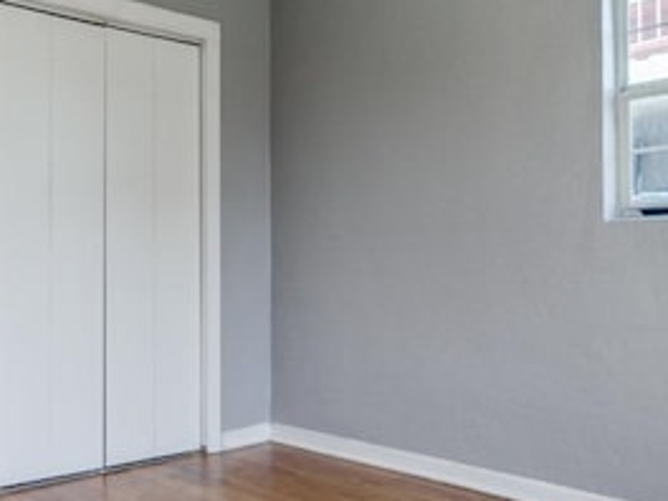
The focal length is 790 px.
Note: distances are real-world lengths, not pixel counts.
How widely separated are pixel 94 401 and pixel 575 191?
2.51 metres

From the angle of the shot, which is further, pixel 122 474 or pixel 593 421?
pixel 122 474

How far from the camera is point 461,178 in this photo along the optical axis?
3.82 meters

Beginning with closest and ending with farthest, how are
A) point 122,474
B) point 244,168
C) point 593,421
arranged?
point 593,421, point 122,474, point 244,168

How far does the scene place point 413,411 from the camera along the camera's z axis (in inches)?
157

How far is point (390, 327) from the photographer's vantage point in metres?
4.10

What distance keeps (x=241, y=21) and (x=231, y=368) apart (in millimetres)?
2022

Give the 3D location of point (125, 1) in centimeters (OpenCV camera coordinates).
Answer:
(-108, -127, 405)

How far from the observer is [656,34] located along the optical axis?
3314mm

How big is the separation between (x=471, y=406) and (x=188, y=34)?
2478 mm

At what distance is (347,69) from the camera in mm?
4351

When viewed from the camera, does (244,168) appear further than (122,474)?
Yes

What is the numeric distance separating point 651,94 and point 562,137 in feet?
1.21

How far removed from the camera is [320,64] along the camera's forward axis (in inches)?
177

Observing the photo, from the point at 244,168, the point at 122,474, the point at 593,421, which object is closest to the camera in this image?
the point at 593,421

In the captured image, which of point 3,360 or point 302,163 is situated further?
point 302,163

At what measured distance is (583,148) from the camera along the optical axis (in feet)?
11.2

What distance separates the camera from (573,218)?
3436 mm

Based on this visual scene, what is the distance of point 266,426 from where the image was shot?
4.73 meters

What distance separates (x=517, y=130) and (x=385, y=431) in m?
1.64

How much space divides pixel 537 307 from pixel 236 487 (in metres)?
1.62

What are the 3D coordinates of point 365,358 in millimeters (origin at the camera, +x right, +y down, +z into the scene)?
(154, 576, 4215)

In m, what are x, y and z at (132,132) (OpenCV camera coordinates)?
(-1.07, -0.62, 4.14)
